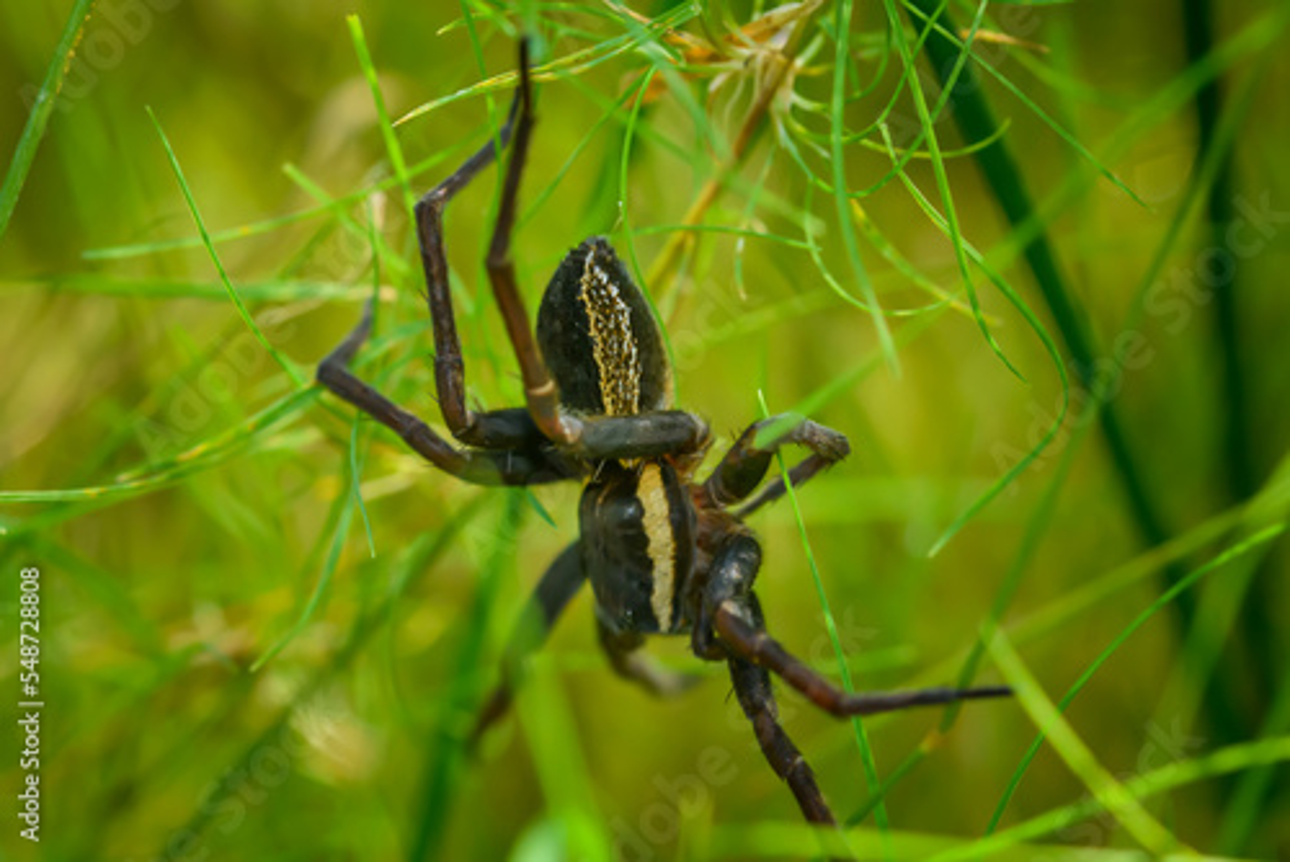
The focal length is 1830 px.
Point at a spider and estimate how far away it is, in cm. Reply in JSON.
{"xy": [620, 468], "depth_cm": 11.4}
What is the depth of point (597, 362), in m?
0.110
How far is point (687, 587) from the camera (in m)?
0.114
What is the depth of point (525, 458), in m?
0.115
